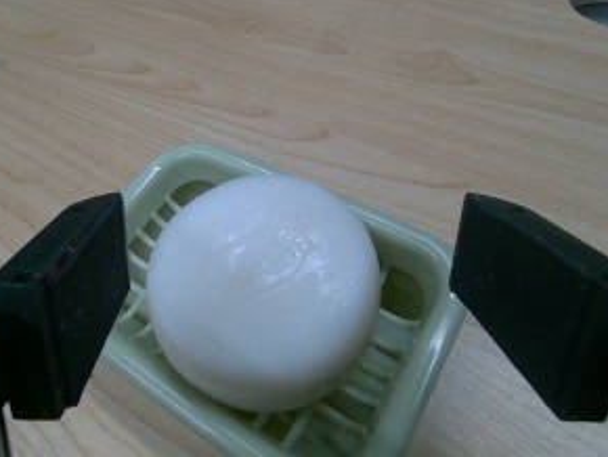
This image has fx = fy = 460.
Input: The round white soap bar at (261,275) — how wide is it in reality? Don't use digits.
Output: Six centimetres.
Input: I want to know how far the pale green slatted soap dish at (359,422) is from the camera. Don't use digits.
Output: Thirteen centimetres.
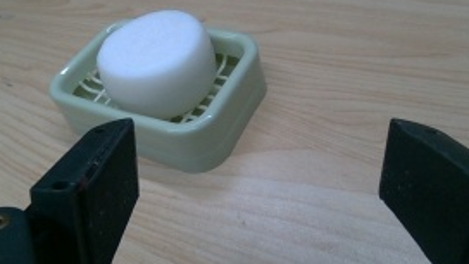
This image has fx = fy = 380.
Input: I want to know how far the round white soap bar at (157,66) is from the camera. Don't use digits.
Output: Nineteen centimetres.
